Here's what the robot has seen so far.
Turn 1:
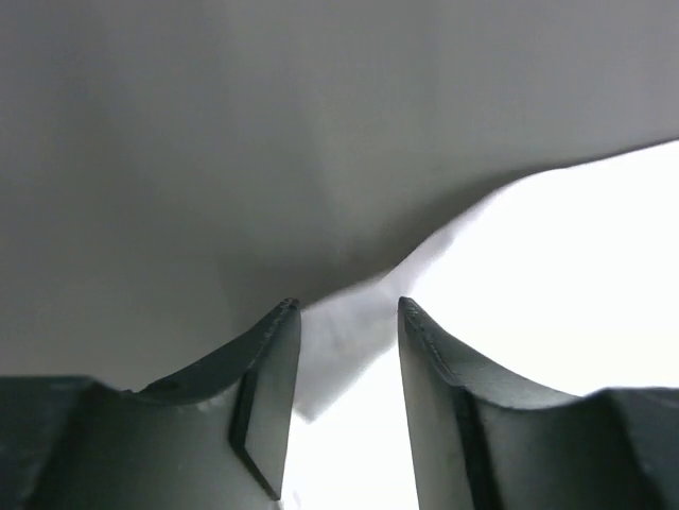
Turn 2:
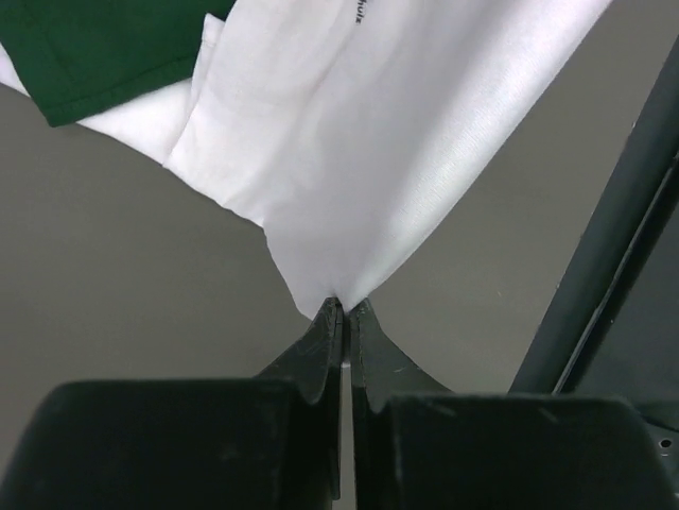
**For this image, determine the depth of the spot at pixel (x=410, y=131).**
The spot at pixel (x=410, y=131) sits 5.3 in from the camera.

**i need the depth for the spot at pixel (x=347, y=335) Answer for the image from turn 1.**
Measured from the camera, the spot at pixel (x=347, y=335) is 7.0 in away.

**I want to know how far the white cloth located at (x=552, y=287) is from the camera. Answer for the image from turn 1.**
The range from the camera to the white cloth located at (x=552, y=287) is 8.2 in.

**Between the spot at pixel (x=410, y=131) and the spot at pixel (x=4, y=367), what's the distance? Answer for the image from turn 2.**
The spot at pixel (x=410, y=131) and the spot at pixel (x=4, y=367) sit about 14.1 in from each other.

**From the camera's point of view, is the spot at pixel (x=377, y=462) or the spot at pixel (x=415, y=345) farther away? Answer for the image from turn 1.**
Of the pair the spot at pixel (x=415, y=345) and the spot at pixel (x=377, y=462), the one farther out is the spot at pixel (x=377, y=462).

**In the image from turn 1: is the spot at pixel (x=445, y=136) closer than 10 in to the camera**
Yes.

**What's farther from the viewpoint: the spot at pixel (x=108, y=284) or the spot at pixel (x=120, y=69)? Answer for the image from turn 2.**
Of the spot at pixel (x=108, y=284) and the spot at pixel (x=120, y=69), the one sitting further away is the spot at pixel (x=108, y=284).

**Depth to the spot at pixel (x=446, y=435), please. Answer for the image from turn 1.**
Along the camera's viewing axis, the spot at pixel (x=446, y=435) is 3.0 in out.

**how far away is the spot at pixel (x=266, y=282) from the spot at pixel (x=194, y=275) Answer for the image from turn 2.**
Going straight from the spot at pixel (x=194, y=275) to the spot at pixel (x=266, y=282) covers 2.0 in.

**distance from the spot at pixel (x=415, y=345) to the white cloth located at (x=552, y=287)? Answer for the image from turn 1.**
Between the spot at pixel (x=415, y=345) and the white cloth located at (x=552, y=287), the distance is 5.2 in.

